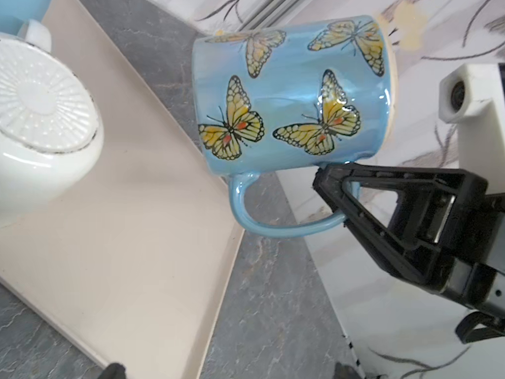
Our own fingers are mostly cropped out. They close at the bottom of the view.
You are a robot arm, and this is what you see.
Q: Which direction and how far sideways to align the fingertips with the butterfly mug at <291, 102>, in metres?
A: 0.035 metres right
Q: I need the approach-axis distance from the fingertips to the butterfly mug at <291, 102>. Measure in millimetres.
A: approximately 122 millimetres
